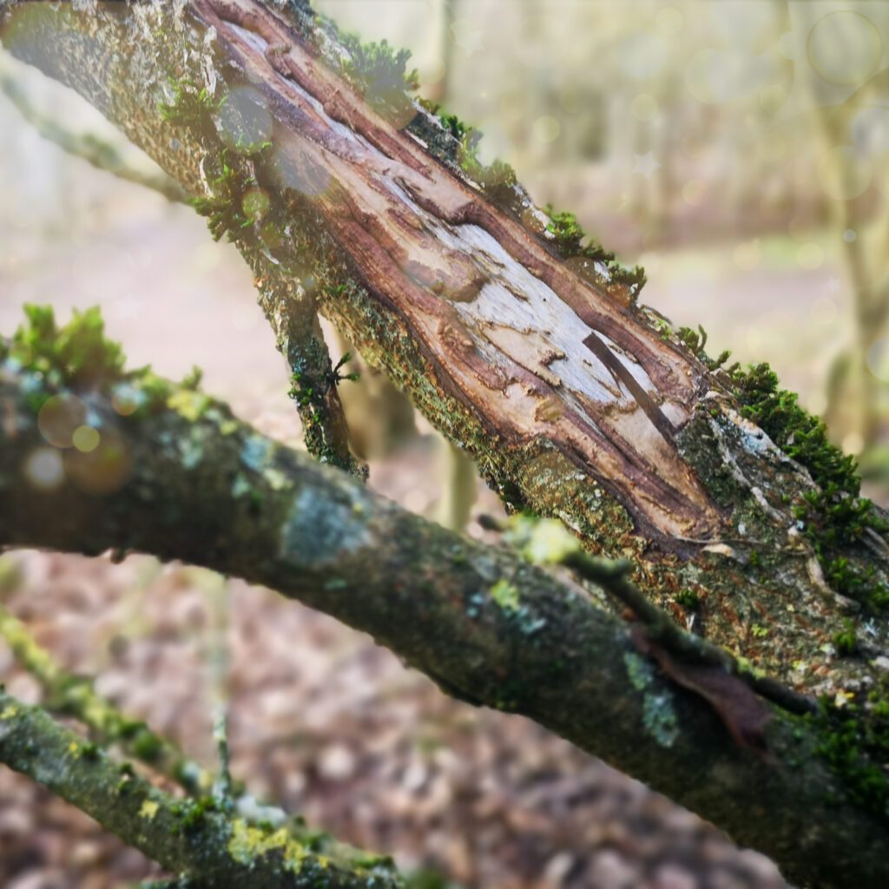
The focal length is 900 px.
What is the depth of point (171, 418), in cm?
25.8
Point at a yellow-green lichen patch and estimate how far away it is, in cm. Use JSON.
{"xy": [264, 845], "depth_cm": 38.0}
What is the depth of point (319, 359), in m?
0.41
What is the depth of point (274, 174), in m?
0.43
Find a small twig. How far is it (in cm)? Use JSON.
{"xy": [674, 631], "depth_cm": 29.4}
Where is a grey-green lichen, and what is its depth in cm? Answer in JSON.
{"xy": [653, 701], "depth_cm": 29.7}
